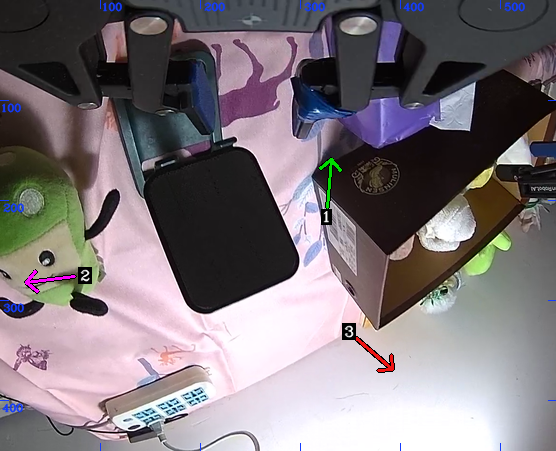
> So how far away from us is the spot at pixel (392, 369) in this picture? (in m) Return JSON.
{"estimate_m": 0.67}
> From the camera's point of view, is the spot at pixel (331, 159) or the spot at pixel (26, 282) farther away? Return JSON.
{"estimate": "spot at pixel (331, 159)"}
